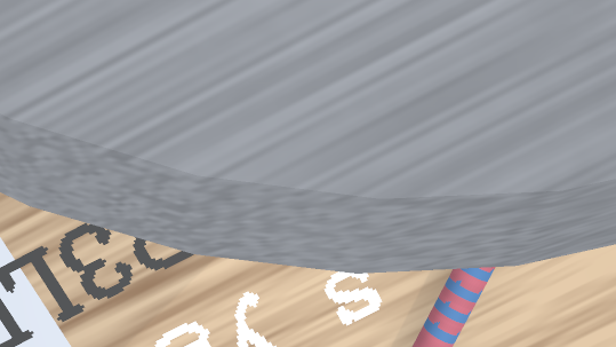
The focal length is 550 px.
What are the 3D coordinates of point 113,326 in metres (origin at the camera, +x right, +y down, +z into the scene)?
(-0.047, 0.037, 0.135)

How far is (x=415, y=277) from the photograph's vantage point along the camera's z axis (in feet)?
0.444

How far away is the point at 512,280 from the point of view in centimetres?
13.6

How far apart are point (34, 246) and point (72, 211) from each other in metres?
0.124

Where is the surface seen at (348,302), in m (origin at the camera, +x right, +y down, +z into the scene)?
(0.010, 0.031, 0.136)

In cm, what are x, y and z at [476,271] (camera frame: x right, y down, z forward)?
(3.8, 2.2, 12.7)

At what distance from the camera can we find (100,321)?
134 mm

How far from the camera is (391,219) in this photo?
1.9 cm

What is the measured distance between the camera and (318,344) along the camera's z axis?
13.8 cm

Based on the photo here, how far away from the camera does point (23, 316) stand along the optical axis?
0.134 metres

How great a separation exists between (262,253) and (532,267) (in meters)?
0.129

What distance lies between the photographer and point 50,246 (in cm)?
13.1

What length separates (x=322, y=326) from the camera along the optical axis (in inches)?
5.39

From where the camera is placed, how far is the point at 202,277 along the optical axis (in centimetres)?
13.3
